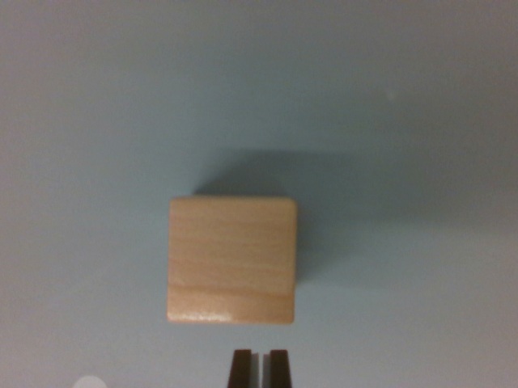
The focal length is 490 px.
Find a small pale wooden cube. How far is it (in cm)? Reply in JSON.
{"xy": [232, 244], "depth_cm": 17.1}
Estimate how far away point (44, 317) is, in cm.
21.6
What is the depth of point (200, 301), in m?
0.172
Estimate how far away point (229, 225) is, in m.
0.170
